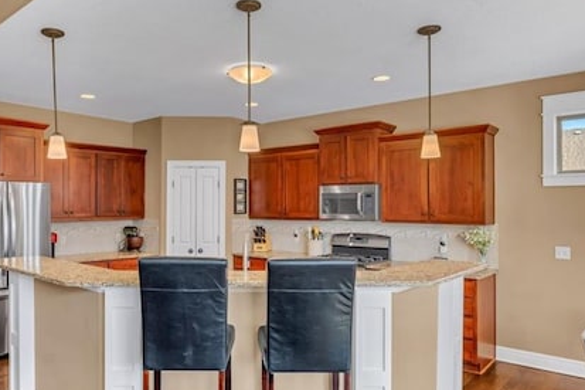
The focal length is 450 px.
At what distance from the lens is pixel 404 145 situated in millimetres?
5136

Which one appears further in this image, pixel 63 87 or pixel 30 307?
pixel 63 87

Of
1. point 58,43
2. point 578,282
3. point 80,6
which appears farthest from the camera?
point 578,282

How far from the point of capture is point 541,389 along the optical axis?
3969mm

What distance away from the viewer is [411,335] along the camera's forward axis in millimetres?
2843

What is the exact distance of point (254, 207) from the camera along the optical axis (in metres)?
6.35

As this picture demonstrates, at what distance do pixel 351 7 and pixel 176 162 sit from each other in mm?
3691

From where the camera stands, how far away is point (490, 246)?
15.7 feet

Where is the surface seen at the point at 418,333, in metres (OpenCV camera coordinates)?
(0.78, 0.87, 2.91)

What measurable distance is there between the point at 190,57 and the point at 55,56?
3.56ft

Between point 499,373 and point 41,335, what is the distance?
3914mm

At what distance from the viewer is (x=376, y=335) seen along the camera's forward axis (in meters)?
2.61

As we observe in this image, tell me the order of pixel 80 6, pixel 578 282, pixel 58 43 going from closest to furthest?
pixel 80 6
pixel 58 43
pixel 578 282

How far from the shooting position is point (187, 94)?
4828 millimetres

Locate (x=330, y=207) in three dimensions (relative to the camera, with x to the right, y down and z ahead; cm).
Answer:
(45, 16, 565)

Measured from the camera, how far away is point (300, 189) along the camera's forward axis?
5993mm

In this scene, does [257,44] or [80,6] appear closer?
[80,6]

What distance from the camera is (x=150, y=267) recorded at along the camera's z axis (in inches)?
84.1

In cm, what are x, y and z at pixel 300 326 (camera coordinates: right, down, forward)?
(3, 64, 220)

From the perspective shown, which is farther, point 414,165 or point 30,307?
point 414,165

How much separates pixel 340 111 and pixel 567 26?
9.40 feet

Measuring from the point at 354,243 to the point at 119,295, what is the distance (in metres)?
3.61

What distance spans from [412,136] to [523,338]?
2277 millimetres
